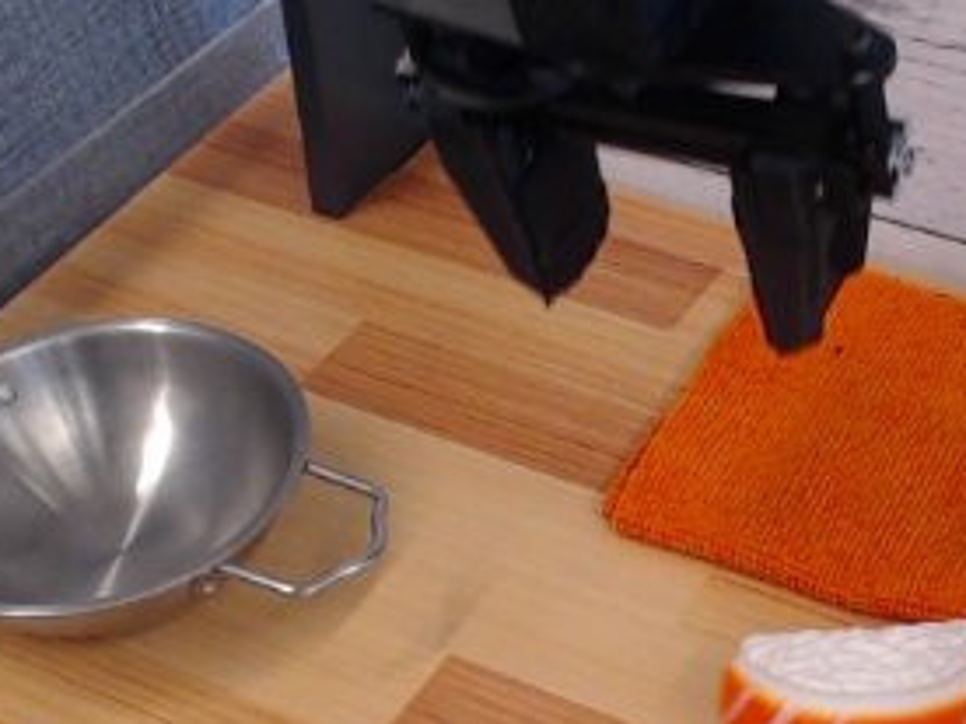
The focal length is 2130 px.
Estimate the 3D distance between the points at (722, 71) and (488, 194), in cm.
6.6
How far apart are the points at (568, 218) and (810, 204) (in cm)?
7.2
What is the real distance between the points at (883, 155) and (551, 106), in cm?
6.6
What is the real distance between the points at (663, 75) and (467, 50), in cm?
4.9
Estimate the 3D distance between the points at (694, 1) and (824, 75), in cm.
2.9
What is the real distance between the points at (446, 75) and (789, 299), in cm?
7.5
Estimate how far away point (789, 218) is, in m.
0.368
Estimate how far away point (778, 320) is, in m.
0.395
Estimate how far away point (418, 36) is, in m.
0.392
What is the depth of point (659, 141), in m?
0.382
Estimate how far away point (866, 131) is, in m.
0.359
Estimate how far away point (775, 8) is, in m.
0.361
